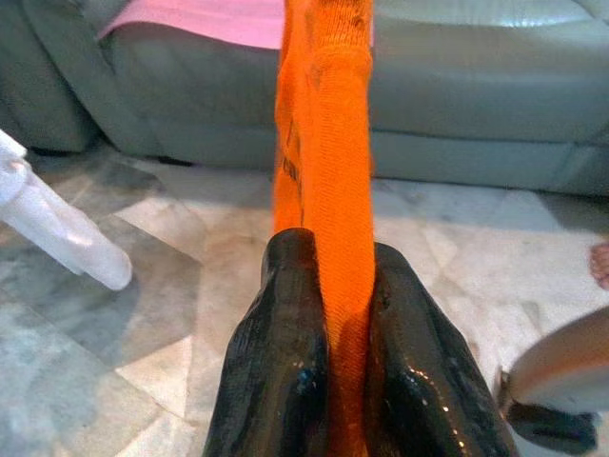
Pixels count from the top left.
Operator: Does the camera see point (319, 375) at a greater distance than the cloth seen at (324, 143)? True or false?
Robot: false
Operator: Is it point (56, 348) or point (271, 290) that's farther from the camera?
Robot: point (56, 348)
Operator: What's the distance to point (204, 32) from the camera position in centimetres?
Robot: 79.6cm
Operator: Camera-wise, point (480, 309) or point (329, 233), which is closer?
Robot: point (329, 233)
